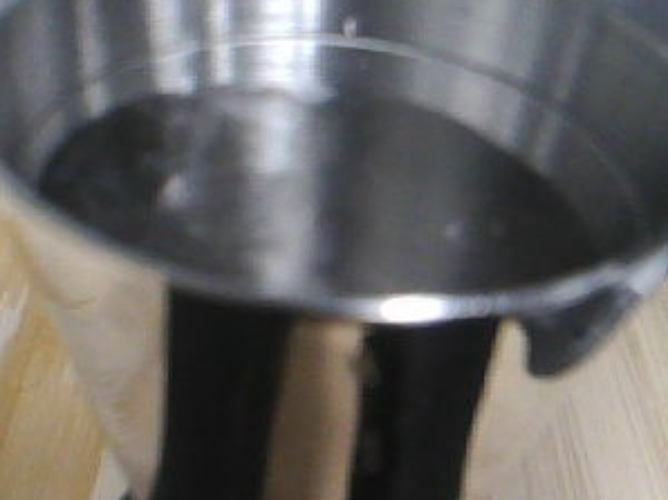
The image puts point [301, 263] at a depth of 11.8 cm.
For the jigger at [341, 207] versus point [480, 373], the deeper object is the jigger at [341, 207].
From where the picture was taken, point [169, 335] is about 6.9 cm away.
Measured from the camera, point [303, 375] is 6.8 cm away.
